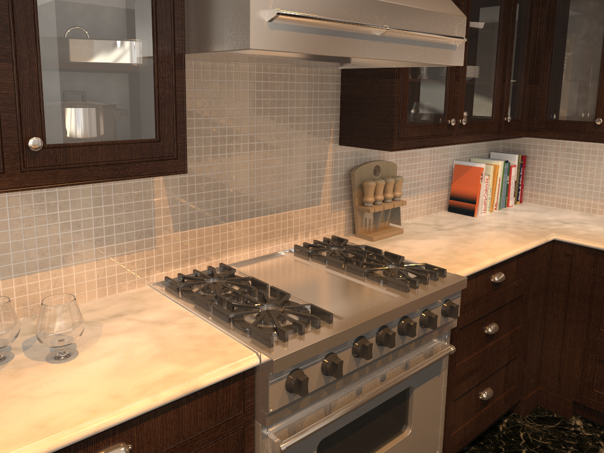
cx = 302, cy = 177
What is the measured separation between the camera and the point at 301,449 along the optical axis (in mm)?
1492

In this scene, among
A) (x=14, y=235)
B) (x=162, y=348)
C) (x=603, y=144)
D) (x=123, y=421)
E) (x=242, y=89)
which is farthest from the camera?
(x=603, y=144)

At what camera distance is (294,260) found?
2074 millimetres

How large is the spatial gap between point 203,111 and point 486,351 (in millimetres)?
1563

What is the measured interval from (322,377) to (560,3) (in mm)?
2321

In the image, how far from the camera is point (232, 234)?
200 cm

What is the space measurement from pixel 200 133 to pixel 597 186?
2311 millimetres

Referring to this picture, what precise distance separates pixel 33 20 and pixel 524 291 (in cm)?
224

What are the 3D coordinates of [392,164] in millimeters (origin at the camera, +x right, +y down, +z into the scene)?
(435, -60, 2505)

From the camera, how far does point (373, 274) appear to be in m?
1.89

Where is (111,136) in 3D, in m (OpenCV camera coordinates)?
(-0.49, -0.10, 1.33)

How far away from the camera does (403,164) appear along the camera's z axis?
267 cm

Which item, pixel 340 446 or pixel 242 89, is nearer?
pixel 340 446

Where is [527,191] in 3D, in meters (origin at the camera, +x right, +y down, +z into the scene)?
(1.40, 0.09, 3.24)

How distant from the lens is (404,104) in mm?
2122

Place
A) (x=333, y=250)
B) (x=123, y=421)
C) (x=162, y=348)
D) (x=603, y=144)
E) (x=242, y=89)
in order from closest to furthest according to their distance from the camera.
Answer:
1. (x=123, y=421)
2. (x=162, y=348)
3. (x=242, y=89)
4. (x=333, y=250)
5. (x=603, y=144)

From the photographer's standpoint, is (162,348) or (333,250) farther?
(333,250)

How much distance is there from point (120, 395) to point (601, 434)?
235 cm

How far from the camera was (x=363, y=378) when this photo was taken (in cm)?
164

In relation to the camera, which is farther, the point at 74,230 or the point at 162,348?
the point at 74,230

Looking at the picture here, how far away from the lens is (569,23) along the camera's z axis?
2.69 metres

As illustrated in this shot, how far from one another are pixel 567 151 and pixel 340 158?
5.06 feet

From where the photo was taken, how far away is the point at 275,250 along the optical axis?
2.15 metres
